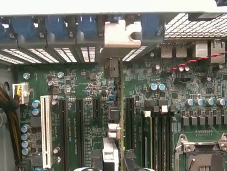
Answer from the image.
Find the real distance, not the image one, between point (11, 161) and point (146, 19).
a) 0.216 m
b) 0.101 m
a) 0.216 m
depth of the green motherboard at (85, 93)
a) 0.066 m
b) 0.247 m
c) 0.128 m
b) 0.247 m
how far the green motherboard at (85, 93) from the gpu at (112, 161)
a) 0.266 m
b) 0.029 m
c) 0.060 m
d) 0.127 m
d) 0.127 m
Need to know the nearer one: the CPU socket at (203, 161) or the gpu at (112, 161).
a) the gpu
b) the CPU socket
a) the gpu
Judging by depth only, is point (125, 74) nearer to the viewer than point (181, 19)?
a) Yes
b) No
b) No
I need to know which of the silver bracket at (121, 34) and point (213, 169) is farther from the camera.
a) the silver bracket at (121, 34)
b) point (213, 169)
b) point (213, 169)
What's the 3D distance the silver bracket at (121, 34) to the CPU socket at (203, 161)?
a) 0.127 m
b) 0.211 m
b) 0.211 m
